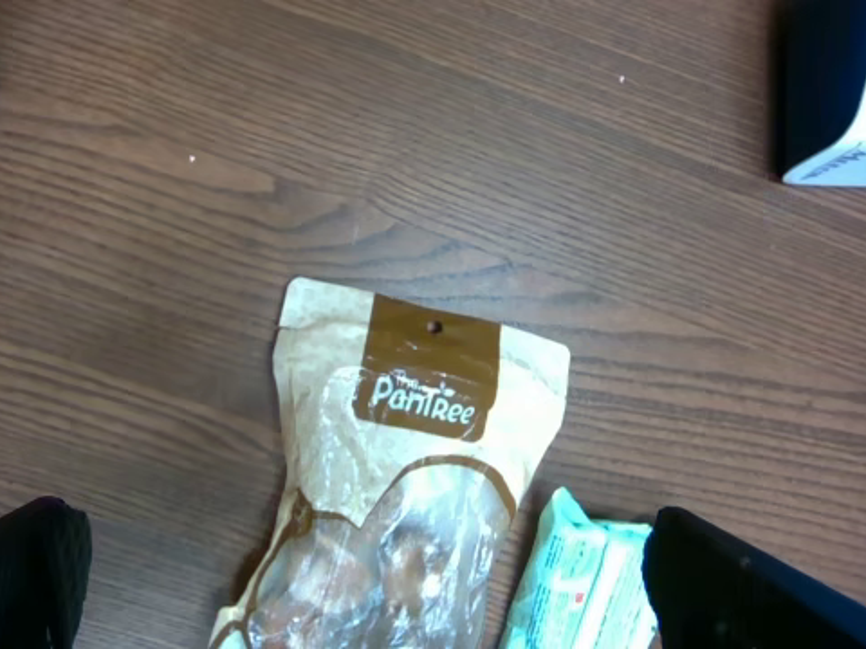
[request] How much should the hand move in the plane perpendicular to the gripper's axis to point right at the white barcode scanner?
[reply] 0.237 meters to the right / 0.043 meters up
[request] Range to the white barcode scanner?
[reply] approximately 0.276 meters
